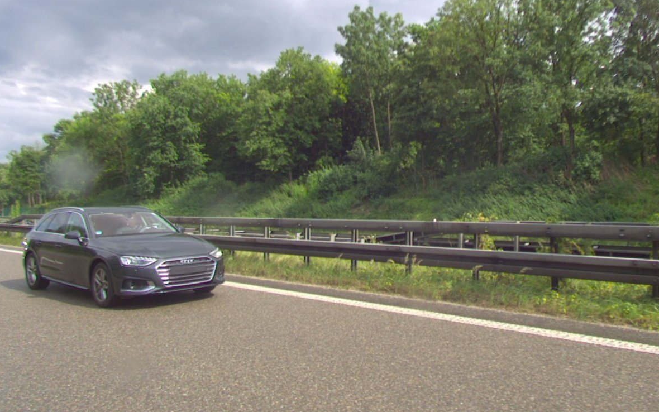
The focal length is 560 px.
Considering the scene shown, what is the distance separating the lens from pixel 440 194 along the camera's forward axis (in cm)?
4143

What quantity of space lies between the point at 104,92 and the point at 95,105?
204 cm

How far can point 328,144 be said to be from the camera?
5779 centimetres

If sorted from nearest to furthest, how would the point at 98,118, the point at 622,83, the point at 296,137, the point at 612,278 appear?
the point at 612,278 < the point at 622,83 < the point at 296,137 < the point at 98,118

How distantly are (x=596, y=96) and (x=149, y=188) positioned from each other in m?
51.6

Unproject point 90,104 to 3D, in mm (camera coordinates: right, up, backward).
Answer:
(-32982, 13744, -79797)

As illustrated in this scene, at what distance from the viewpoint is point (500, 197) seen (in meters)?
36.2

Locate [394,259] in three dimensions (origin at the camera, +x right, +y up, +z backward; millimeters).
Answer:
(1117, -874, -9398)

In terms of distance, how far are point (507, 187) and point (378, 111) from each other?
72.4 ft

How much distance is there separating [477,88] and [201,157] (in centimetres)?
3956

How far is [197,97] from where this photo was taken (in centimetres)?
7062

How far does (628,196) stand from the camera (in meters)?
31.2

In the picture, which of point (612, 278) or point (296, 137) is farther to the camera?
point (296, 137)

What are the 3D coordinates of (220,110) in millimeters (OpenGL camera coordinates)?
(-14923, 12904, -78527)

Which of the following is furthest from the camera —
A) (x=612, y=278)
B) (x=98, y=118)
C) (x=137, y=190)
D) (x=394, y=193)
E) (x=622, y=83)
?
(x=98, y=118)

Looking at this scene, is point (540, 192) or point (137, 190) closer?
point (540, 192)

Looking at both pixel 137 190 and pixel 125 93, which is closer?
pixel 137 190

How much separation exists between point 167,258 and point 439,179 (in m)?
37.7

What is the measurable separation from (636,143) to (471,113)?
11459 millimetres

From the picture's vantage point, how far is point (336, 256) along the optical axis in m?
10.3

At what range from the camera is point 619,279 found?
22.0 feet

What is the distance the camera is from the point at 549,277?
324 inches

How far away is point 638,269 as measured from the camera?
6630 millimetres
